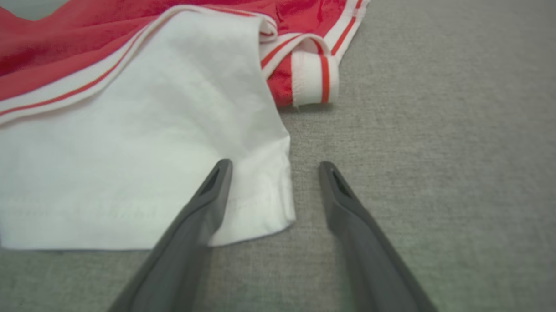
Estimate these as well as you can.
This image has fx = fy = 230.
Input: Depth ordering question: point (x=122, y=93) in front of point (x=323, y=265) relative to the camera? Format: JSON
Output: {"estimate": false}
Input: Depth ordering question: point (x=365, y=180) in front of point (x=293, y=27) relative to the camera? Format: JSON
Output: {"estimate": true}
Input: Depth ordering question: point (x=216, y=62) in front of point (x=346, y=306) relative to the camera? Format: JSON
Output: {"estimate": false}
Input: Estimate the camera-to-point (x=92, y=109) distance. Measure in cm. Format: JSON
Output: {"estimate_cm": 11}
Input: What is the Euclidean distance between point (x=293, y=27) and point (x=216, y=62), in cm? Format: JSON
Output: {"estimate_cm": 8}
